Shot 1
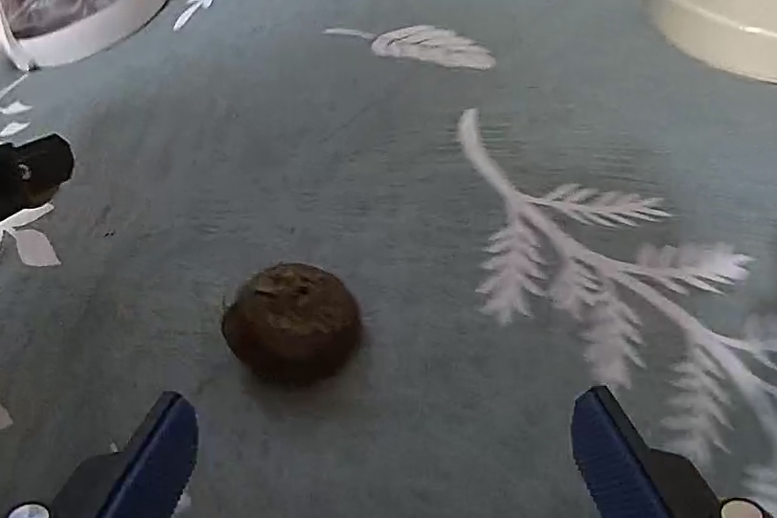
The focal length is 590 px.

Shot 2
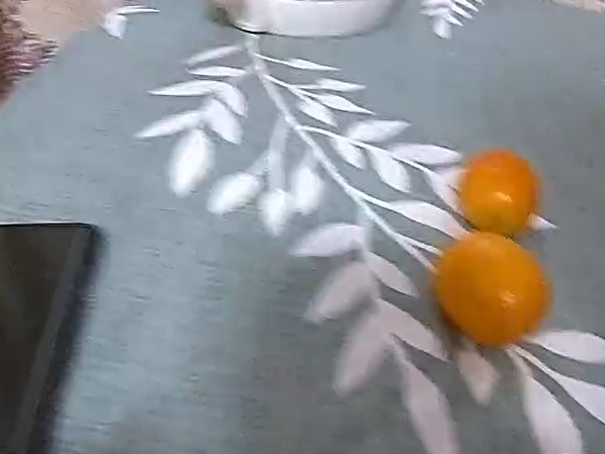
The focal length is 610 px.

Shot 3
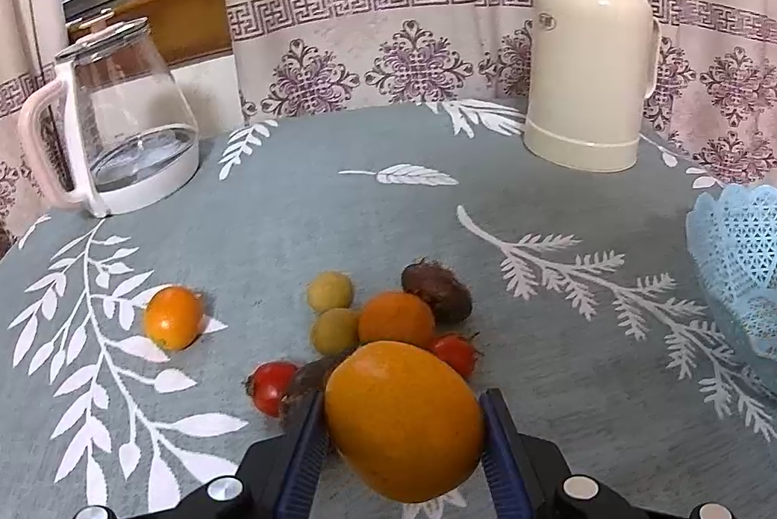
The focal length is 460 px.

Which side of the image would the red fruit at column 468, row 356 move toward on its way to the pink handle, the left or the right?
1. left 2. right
1.
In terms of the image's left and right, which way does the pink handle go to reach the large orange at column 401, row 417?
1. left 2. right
2.
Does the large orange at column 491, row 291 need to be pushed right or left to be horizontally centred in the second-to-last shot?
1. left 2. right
1.
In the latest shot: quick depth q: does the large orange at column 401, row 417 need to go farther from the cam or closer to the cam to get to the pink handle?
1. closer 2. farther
2.
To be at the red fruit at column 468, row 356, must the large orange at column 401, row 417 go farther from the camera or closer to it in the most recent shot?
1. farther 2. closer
1.
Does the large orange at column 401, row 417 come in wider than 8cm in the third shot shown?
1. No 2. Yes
1.
